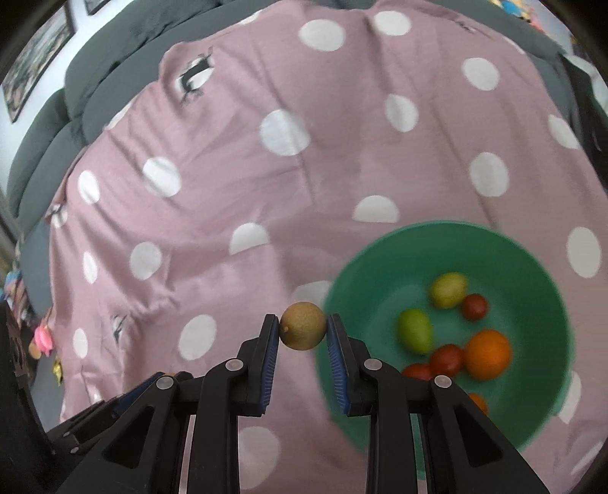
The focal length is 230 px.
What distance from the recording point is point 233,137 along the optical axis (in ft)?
0.94

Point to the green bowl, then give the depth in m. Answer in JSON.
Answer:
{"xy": [380, 274], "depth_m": 0.213}

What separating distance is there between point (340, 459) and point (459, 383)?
121 millimetres

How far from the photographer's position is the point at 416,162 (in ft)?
1.05

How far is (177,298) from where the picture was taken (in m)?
0.32

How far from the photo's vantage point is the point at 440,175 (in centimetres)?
30.2

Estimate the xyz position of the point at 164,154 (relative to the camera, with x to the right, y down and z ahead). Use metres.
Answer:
(-0.209, -0.160, 0.283)

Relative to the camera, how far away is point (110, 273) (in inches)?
12.47

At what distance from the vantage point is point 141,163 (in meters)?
0.28

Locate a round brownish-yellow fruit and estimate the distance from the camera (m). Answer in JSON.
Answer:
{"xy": [303, 331], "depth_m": 0.110}

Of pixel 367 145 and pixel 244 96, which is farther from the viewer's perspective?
pixel 367 145

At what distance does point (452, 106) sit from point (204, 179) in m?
0.41

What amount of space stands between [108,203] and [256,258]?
12.37 inches

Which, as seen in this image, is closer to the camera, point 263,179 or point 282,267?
point 282,267

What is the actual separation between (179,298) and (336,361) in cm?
31.2

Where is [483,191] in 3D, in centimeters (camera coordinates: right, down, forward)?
(26.3, -10.1, 25.7)

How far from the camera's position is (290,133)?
296mm

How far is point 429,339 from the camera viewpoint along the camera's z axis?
0.569ft

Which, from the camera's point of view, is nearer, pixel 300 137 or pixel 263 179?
pixel 300 137
